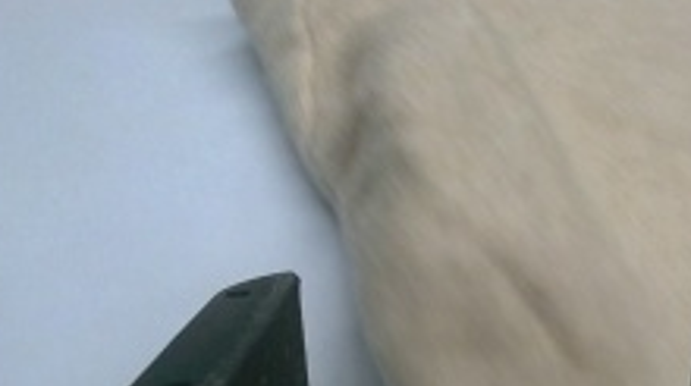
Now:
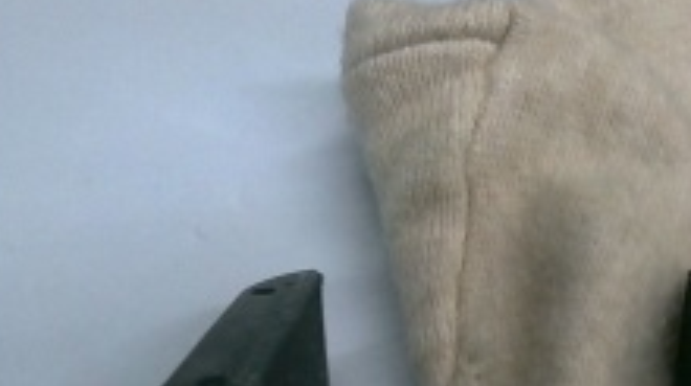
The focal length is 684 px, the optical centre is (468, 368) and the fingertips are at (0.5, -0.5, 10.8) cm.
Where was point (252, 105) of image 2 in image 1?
[170, 42]
